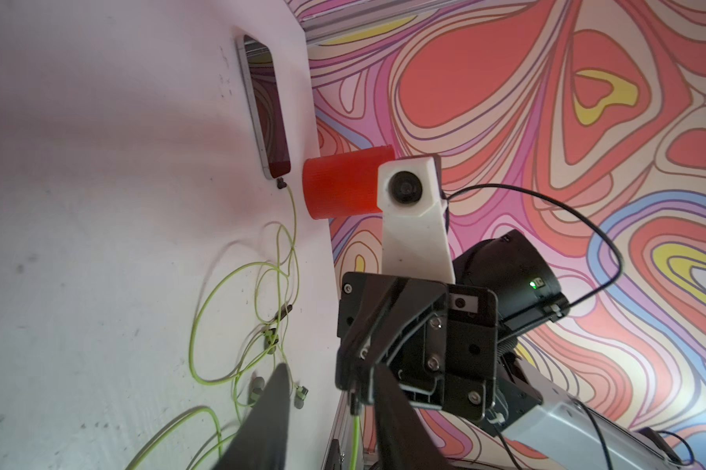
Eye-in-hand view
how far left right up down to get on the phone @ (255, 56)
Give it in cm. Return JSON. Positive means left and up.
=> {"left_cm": 8.7, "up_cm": 12.0}
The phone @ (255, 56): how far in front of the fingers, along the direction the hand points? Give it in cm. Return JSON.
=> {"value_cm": 29.3}
